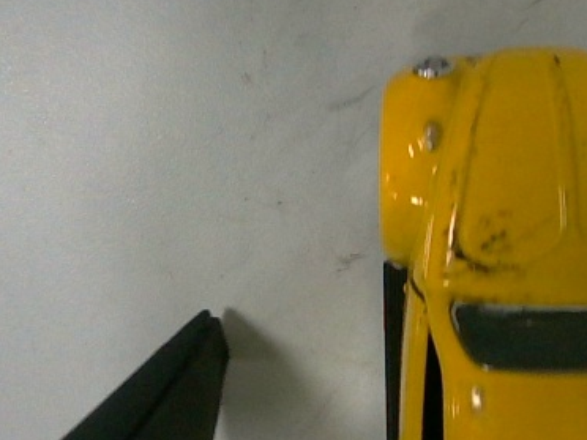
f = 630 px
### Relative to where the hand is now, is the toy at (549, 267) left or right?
right

